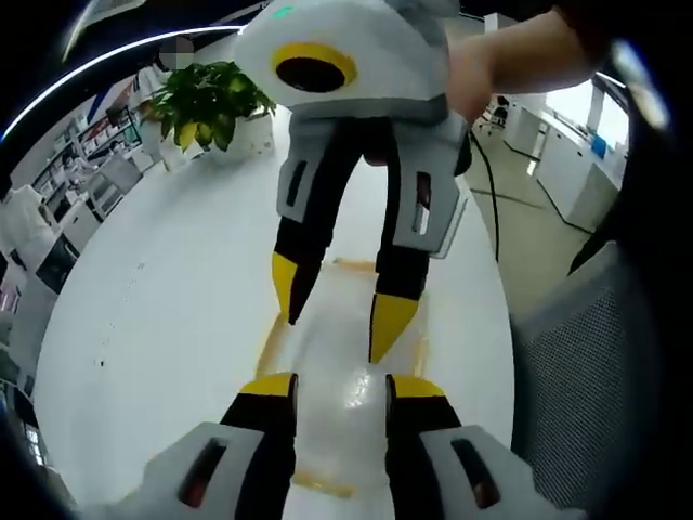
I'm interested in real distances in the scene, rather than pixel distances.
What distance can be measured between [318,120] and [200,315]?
27.1 centimetres

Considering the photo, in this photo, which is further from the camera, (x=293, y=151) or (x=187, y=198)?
(x=187, y=198)

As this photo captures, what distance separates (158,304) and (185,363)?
125 mm

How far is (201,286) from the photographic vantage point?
286 millimetres

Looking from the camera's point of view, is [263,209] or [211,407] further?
[263,209]

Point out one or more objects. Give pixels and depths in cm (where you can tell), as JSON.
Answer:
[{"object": "white round table", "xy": [162, 314], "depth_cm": 25.9}, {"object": "potted plant", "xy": [206, 100], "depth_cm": 34.0}, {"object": "clear plastic container", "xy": [325, 338]}, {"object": "grey mesh chair", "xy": [590, 379]}]

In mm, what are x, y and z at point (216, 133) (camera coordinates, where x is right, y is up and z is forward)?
(-281, 297, 385)

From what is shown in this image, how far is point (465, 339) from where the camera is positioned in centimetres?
21.8

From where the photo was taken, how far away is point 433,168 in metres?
0.085

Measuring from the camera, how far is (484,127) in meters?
2.884

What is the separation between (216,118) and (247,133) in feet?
0.310

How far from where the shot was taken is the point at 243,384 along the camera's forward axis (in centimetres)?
20.5

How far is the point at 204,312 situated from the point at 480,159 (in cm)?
295.0

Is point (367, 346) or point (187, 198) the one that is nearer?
point (367, 346)

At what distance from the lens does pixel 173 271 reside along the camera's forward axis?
0.309 m

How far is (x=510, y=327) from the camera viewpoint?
0.220m

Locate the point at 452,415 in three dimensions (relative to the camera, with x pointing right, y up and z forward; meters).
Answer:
(0.039, -0.053, 0.063)

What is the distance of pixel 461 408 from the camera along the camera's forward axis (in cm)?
17.4
